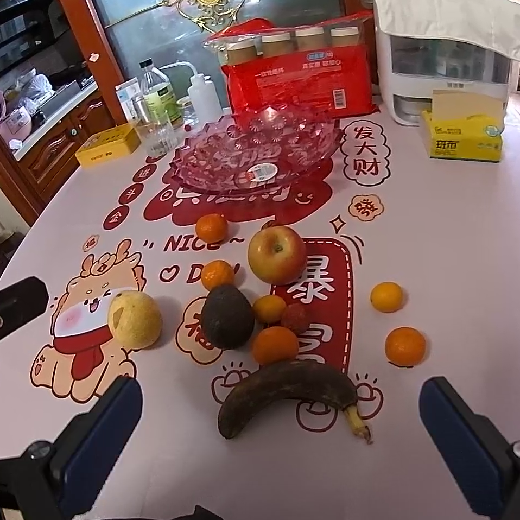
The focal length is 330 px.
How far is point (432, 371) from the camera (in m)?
0.30
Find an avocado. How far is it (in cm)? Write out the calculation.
Position in the image: (226, 314)
Opposite edges: (214, 345), (240, 292)
Apparent span = √((240 - 214)² + (345 - 292)²) = 59 px
Real span ≈ 6.1 cm
Depth = focal length · real span / apparent span = 330 · 6.1 / 59 = 34.1 cm
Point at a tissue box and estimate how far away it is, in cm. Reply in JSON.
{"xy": [474, 137], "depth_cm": 43.4}
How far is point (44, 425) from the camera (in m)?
0.33
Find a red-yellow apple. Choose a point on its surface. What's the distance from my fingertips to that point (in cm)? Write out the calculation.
Where the fingertips would meet: pixel (283, 373), depth ≈ 12.9 cm
Red-yellow apple: pixel (278, 252), depth ≈ 36.0 cm
Ahead = object depth - fingertip depth = 36.0 - 12.9 = 23.1 cm
Right of the fingertips ≈ -0.4 cm
Down from the fingertips ≈ -6.8 cm
Total distance = √(ahead² + right² + down²) = √(23.1² + (-0.4)² + (-6.8)²) = 24.1 cm
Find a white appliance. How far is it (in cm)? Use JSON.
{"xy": [443, 34], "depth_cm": 36.9}
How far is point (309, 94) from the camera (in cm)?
56.5
